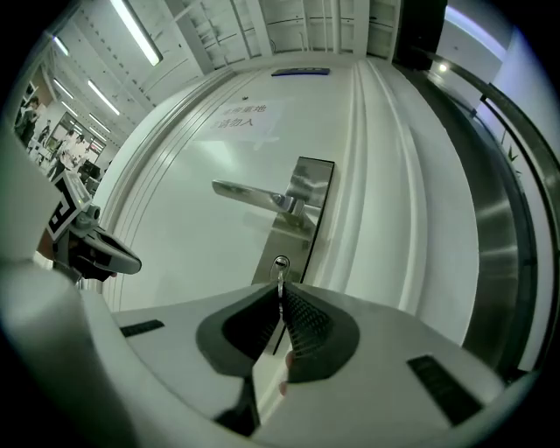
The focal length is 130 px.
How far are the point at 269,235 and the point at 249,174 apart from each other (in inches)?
5.51

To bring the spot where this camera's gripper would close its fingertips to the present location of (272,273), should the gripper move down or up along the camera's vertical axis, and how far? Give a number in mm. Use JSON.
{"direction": "down", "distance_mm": 24}

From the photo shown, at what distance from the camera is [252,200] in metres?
0.163

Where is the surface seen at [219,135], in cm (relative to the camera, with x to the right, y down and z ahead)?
(-19.3, -26.2, 34.5)

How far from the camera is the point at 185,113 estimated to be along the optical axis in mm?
520

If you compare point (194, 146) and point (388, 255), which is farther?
point (194, 146)

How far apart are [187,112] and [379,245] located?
99.6cm

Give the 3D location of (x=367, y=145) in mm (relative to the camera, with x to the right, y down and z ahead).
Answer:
(157, -138, 201)

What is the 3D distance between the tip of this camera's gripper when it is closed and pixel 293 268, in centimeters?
7.8

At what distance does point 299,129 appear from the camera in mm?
286

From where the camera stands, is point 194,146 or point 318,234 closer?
point 318,234

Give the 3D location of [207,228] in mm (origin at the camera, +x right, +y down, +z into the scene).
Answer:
(-145, 17, 238)

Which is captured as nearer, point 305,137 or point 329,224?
point 329,224

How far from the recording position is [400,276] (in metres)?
0.116

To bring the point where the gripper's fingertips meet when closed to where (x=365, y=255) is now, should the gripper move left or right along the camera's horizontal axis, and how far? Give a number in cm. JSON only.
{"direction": "right", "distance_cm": 10.9}

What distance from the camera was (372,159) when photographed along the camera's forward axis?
0.607 ft

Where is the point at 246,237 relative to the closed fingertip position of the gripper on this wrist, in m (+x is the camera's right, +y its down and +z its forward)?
(-0.053, -0.024, 0.111)

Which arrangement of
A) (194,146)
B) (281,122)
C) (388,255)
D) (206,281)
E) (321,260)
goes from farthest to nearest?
(194,146), (281,122), (206,281), (321,260), (388,255)

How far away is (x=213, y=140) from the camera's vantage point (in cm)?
34.2

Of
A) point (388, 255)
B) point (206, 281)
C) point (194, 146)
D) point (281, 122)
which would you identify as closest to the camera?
point (388, 255)

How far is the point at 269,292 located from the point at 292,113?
1.402 ft

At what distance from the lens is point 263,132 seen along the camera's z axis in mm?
305

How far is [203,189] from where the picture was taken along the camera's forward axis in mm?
276

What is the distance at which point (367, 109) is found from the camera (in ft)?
0.778

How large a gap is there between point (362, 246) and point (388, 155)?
160 mm

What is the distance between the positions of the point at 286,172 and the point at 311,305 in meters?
0.227

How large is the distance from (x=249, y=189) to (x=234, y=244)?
10.6 cm
